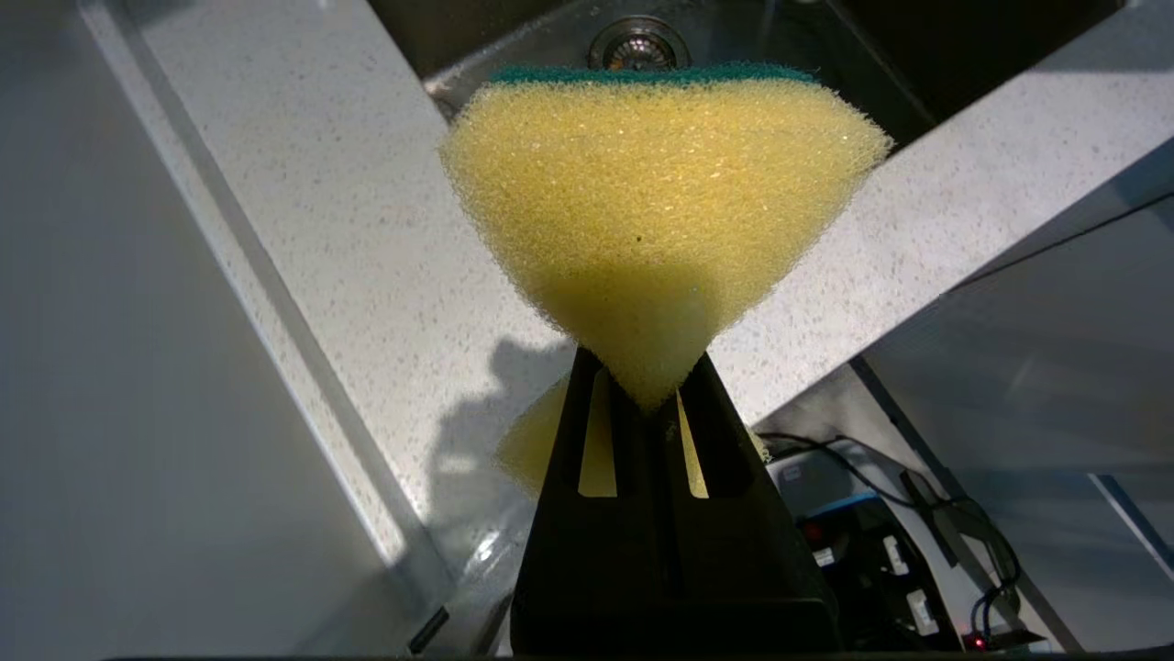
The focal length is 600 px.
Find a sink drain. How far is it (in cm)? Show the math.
Location: (638, 44)
Edge pixels: (592, 43), (685, 43)
Apparent span = 685 - 592 = 93 px
Physical span ≈ 10.9 cm
Depth = focal length × physical span / apparent span = 600 × 10.9 / 93 = 70.3 cm
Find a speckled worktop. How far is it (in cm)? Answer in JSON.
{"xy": [303, 201], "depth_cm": 40.7}
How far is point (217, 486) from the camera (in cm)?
22.6
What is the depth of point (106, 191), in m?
0.277
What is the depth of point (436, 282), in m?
0.404
